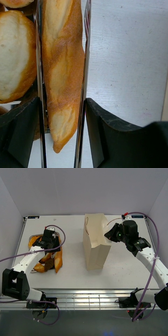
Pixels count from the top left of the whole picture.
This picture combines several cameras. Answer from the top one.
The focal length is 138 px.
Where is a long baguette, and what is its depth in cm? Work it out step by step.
Pixel: (62, 66)
Edges: (43, 76), (83, 75)
Size in pixels = √((83 - 43)² + (76 - 75)²) = 40 px
Physical size ≈ 6.2 cm
Depth = focal length · physical size / size in pixels = 138 · 6.2 / 40 = 21.4 cm
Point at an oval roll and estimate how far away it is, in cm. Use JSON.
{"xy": [6, 56], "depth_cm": 18.1}
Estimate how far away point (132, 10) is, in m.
0.237
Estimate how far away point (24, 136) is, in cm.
10.3
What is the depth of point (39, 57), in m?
0.208
